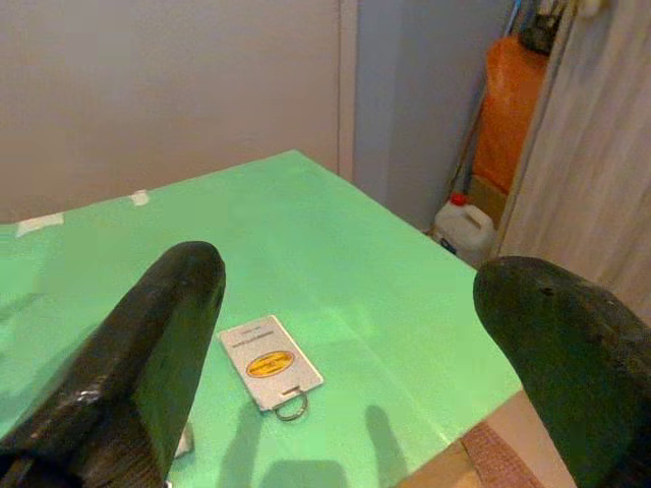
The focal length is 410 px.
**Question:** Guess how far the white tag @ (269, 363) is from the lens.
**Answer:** That's 29.6 centimeters.

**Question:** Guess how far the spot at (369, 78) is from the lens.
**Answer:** That's 88.3 centimeters.

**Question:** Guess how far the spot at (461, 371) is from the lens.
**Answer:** That's 29.4 centimeters.

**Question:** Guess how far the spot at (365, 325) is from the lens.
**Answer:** That's 33.1 centimeters.

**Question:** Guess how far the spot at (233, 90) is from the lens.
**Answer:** That's 81.4 centimeters.

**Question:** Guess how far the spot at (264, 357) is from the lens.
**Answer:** That's 30.1 centimeters.

